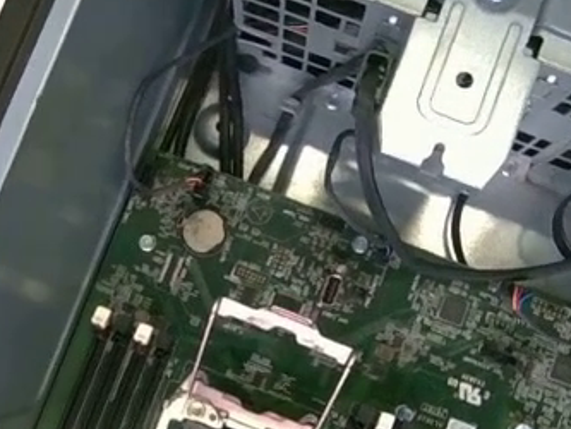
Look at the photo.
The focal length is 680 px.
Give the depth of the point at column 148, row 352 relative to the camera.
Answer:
about 30.4cm
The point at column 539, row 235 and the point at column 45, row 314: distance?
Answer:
about 23.6cm
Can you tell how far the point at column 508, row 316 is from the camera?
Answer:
about 32.1cm
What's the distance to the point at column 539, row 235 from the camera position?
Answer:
about 34.2cm
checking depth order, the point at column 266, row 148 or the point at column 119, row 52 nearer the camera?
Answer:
the point at column 119, row 52
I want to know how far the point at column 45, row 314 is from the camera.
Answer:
about 27.0cm
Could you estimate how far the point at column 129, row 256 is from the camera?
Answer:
about 32.0cm
